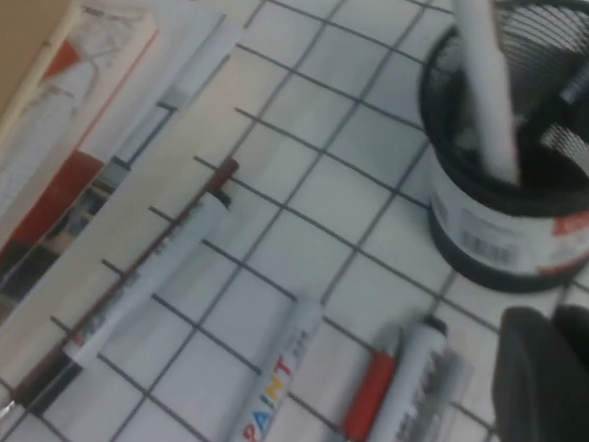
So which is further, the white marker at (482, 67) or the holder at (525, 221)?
holder
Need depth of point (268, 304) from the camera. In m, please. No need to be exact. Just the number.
0.33
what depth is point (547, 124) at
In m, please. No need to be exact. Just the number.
0.26
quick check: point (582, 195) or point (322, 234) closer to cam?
point (582, 195)
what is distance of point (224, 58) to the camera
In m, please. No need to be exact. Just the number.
0.35
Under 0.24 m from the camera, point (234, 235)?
No
